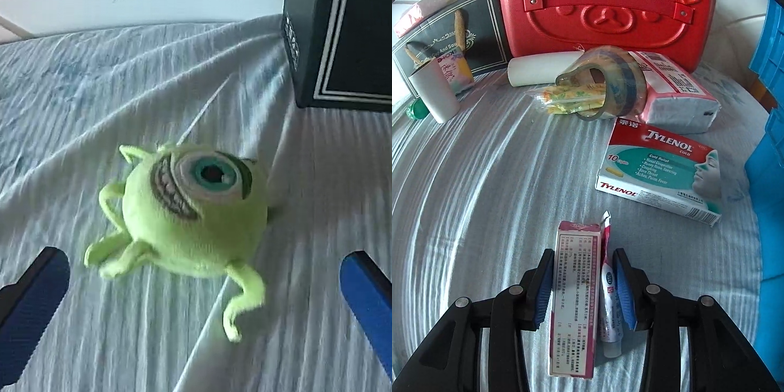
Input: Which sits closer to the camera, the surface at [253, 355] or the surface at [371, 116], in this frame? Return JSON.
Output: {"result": "surface at [253, 355]"}
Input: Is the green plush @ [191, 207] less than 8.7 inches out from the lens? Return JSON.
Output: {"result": true}
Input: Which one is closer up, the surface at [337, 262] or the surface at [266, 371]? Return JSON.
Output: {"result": "surface at [266, 371]"}
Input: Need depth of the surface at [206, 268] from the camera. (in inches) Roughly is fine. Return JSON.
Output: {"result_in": 5}
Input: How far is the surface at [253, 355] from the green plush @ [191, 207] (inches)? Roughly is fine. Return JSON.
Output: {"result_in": 3}
